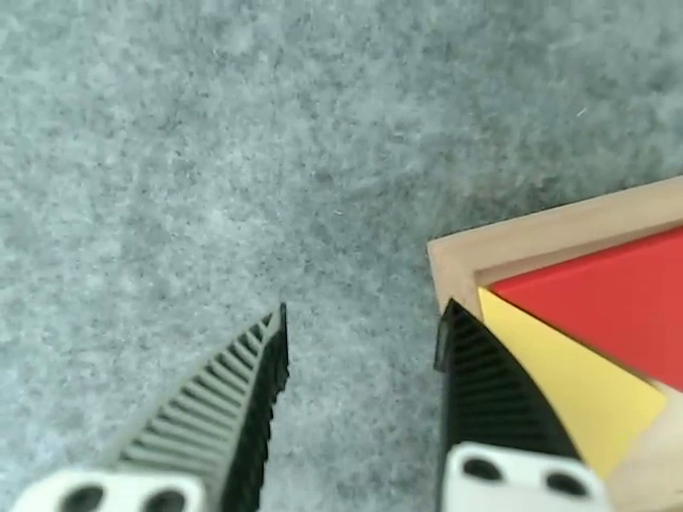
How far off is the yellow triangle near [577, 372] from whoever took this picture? 13.7 cm
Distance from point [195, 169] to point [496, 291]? 8.8 cm
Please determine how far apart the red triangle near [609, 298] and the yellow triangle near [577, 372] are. 2.3 cm
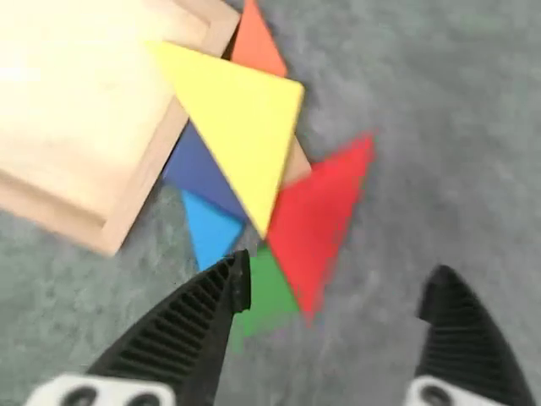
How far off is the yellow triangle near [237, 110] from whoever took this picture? 16.5 cm
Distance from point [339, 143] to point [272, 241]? 6.0 cm
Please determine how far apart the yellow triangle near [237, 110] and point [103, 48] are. 6.4 cm
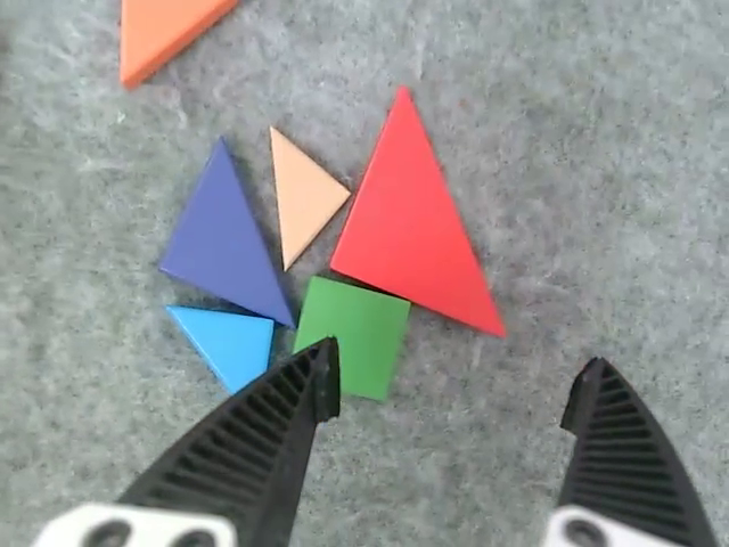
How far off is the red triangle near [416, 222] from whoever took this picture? 17.8 cm
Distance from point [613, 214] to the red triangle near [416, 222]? 8.4 cm
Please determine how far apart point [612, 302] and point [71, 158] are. 19.9 cm
